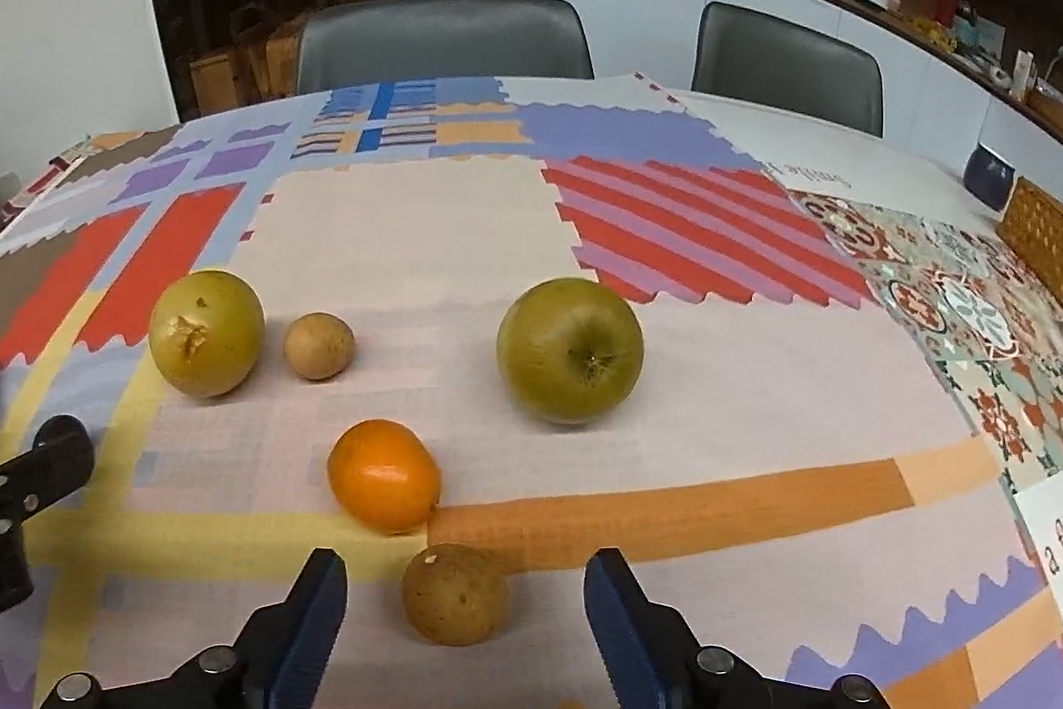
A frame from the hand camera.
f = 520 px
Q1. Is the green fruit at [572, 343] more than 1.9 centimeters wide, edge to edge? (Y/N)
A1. Y

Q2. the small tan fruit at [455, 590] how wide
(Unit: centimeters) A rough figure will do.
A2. around 3 centimeters

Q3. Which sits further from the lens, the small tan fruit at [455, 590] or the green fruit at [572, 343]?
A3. the green fruit

